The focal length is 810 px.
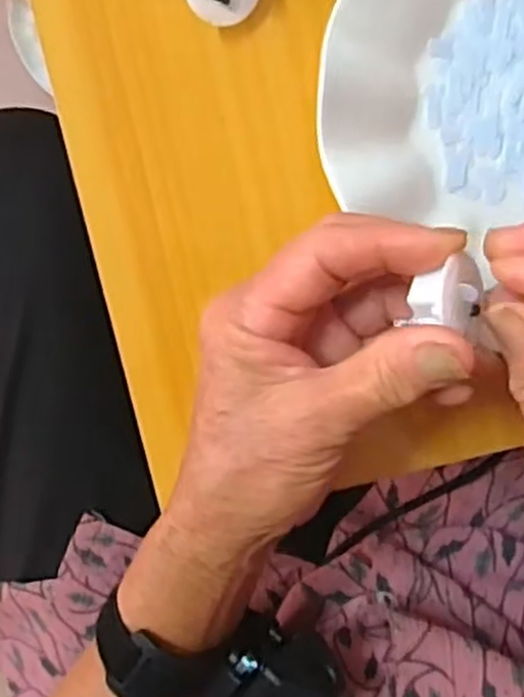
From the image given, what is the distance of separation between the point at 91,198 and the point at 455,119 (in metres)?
0.151

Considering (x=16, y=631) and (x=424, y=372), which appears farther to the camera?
(x=16, y=631)

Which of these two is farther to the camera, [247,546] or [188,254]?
[188,254]

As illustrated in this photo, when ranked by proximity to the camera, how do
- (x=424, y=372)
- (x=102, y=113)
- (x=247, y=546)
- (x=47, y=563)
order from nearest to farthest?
(x=424, y=372) → (x=247, y=546) → (x=102, y=113) → (x=47, y=563)

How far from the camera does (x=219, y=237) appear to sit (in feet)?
1.093

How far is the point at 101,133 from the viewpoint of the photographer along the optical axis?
0.330m

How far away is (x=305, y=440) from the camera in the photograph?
26.4 centimetres

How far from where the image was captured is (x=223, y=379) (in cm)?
27.8

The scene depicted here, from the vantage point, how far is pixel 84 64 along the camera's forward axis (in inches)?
12.88

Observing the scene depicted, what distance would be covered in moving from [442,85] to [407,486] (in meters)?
0.218

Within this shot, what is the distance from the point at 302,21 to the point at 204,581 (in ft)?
0.734

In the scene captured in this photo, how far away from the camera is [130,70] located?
0.328 metres

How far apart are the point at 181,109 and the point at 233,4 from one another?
0.043 meters

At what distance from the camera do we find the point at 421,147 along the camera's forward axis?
1.105ft

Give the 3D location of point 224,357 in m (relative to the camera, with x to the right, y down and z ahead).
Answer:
(-0.013, 0.004, 0.279)

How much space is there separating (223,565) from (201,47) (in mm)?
203

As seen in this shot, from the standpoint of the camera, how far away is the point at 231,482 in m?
0.274

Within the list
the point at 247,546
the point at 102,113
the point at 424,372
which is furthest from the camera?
the point at 102,113

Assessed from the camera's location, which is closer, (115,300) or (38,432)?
(115,300)

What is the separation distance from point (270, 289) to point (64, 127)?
0.120 metres

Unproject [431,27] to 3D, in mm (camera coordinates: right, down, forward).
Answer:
(67, -126, 334)

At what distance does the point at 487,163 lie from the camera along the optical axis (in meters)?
0.342

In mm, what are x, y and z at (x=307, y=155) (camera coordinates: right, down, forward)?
(18, -77, 334)
